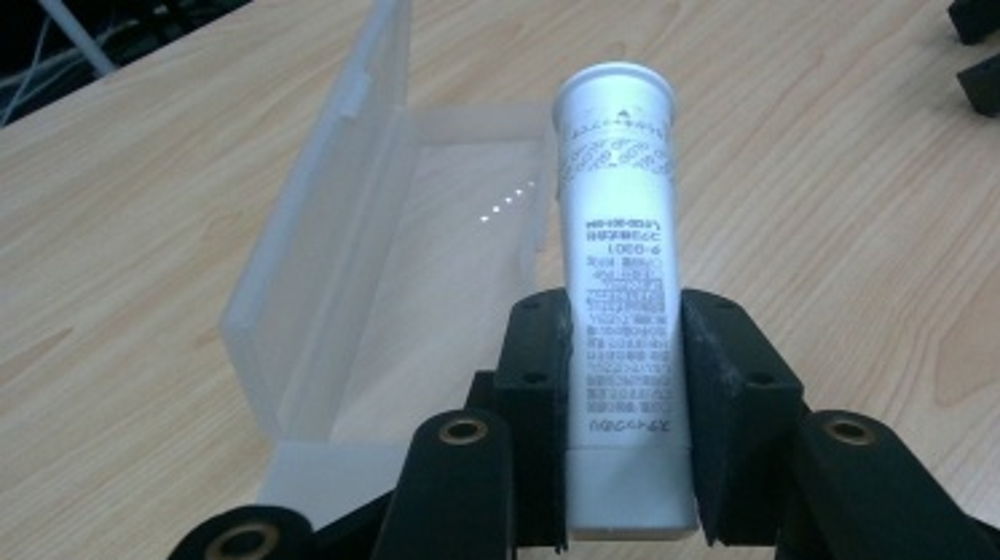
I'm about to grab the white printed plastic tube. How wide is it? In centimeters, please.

1.9 cm

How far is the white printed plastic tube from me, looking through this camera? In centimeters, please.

10.1 cm

